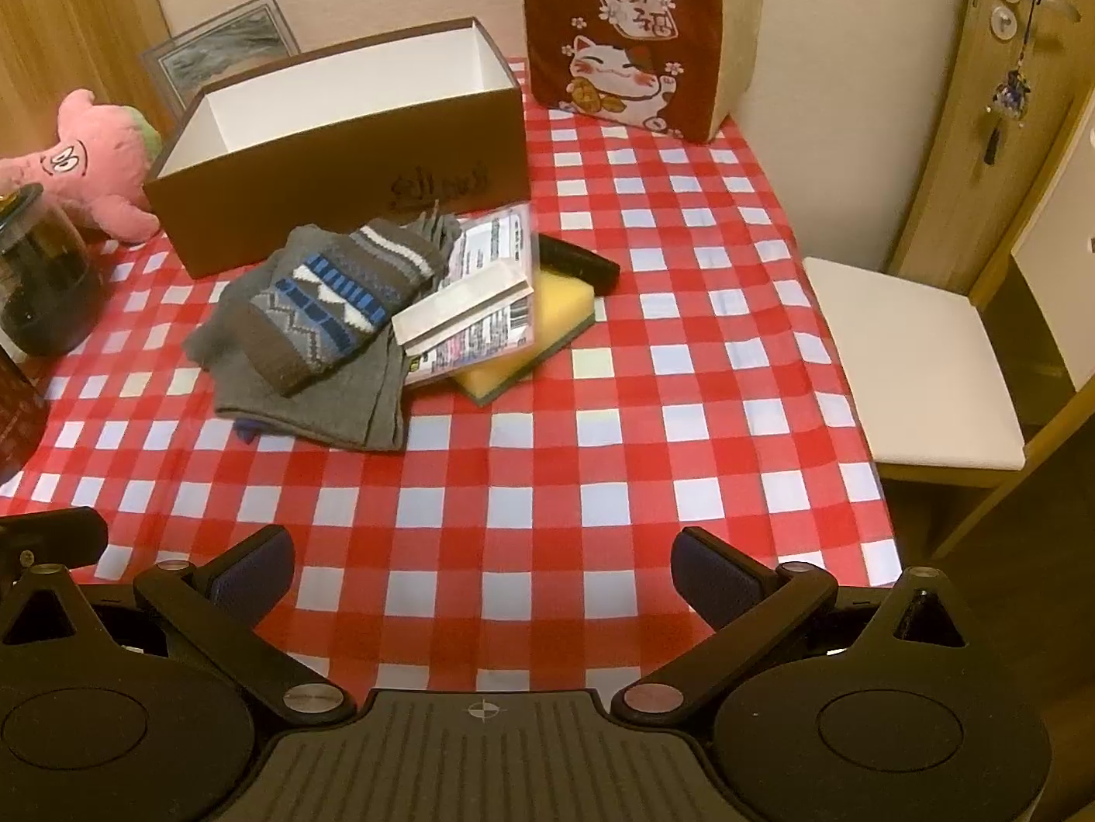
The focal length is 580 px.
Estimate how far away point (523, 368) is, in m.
0.385
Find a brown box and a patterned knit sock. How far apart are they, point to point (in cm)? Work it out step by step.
Brown box: at (399, 123), depth ≈ 43.6 cm
Patterned knit sock: at (318, 315), depth ≈ 37.5 cm
Offset in the image plane ≈ 17.3 cm
Depth offset = 43.6 - 37.5 = 6.1 cm
Total distance = √(offset in the image plane² + depth offset²) = √(17.3² + 6.1²) = 18.3 cm
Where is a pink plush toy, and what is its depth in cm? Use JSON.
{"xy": [94, 171], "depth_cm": 50.7}
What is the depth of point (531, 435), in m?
0.364
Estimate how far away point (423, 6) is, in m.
0.707
